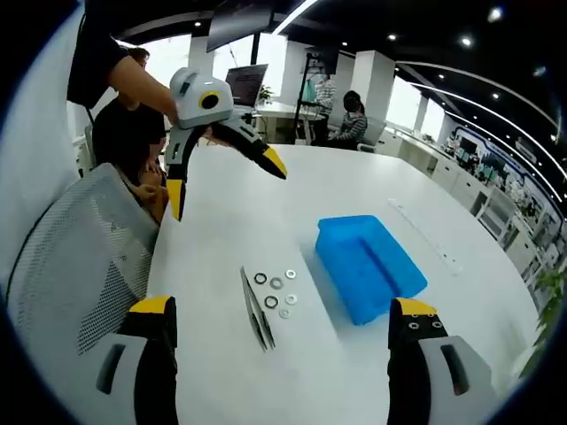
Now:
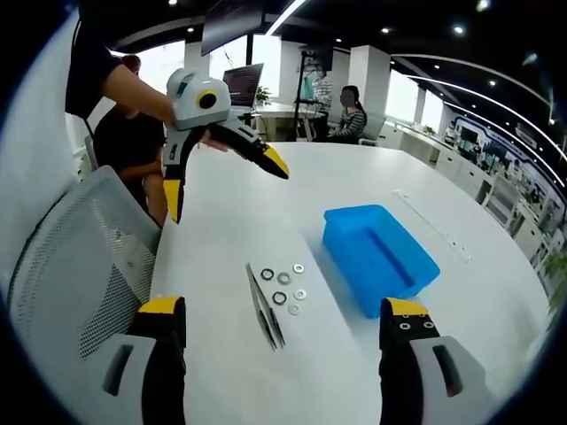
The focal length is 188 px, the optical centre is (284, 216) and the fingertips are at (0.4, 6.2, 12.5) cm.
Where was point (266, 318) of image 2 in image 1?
[258, 321]
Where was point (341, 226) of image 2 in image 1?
[334, 235]
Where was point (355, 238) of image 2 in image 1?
[347, 247]
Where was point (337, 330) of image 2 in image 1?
[325, 335]
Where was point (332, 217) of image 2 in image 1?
[326, 226]
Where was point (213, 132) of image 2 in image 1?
[214, 130]
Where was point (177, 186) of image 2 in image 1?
[179, 186]
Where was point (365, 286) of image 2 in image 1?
[354, 294]
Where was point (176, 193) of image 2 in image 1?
[178, 193]
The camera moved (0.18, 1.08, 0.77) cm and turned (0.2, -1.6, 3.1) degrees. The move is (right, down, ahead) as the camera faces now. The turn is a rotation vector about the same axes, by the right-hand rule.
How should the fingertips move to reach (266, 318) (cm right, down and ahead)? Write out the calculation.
In image 1: (258, 321)
Lens distortion: too large to triangulate
Depth ≈ 19.1 cm
Right of the camera ≈ -2.1 cm
Down from the camera ≈ 11.7 cm
From the fingertips = (right, down, depth) - fingertips = (-2.1, 11.7, 19.1) - (0.4, 6.2, 12.5) = (-2.5, 5.5, 6.6) cm
Would the fingertips close on that exact spot? no
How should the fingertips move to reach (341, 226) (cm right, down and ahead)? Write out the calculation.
In image 1: (334, 235)
Lens distortion: small
Without the rotation = (334, 235) rotated by (-0.2, 1.6, -3.1) degrees = (341, 233)
Shift in y = 233 - 226 = 7 px, too small to triangulate
Depth ≈ 29.7 cm
Right of the camera ≈ 9.3 cm
Down from the camera ≈ 1.6 cm
From the fingertips = (right, down, depth) - fingertips = (9.3, 1.6, 29.7) - (0.4, 6.2, 12.5) = (8.9, -4.6, 17.2) cm
Would the fingertips close on that exact spot? no
